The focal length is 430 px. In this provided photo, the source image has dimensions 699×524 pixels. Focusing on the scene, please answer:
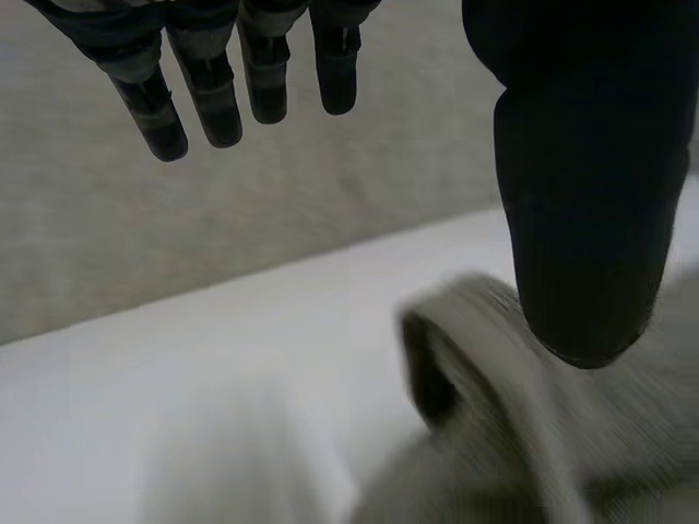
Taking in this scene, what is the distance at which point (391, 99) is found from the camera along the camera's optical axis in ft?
2.330

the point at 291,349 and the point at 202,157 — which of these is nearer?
the point at 291,349

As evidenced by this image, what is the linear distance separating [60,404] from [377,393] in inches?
11.94

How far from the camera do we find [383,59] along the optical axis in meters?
0.689

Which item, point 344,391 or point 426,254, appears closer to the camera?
point 344,391

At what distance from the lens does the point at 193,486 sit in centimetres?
27.7

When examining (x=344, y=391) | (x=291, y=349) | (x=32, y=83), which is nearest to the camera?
(x=344, y=391)

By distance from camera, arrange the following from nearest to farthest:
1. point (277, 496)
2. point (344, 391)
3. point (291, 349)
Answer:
point (277, 496)
point (344, 391)
point (291, 349)

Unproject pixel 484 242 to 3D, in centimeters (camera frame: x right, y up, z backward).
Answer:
(20.2, 3.4, -64.8)

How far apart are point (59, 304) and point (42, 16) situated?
0.370m

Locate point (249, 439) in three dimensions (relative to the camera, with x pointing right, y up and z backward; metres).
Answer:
(-0.073, -0.127, -0.311)

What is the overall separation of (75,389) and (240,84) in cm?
44.5

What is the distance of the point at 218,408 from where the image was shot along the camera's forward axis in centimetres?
35.3

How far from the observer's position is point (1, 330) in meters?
0.582

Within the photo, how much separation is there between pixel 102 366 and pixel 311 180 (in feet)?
1.298

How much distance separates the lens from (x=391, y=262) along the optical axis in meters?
0.630

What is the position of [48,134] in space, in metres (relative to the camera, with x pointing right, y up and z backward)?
(-0.392, 0.170, -0.552)

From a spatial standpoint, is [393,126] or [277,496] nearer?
[277,496]

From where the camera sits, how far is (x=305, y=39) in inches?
25.12

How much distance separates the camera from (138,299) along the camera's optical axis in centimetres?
63.7

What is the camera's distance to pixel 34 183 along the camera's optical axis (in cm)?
55.9

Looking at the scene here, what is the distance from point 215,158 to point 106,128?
0.476 ft

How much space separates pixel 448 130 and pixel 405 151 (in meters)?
0.092
